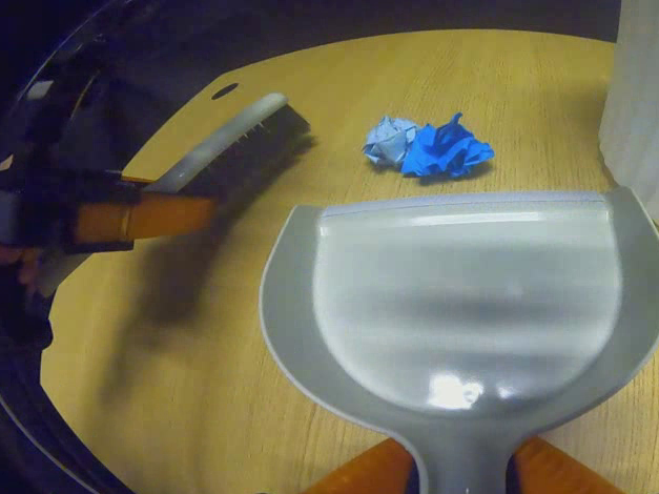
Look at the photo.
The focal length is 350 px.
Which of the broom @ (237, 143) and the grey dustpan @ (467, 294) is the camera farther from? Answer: broom
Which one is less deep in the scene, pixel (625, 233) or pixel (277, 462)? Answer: pixel (625, 233)
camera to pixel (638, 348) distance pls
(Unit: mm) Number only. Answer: 88
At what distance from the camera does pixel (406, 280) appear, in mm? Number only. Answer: 177
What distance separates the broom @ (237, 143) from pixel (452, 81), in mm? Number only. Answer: 215
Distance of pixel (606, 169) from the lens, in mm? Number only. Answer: 178
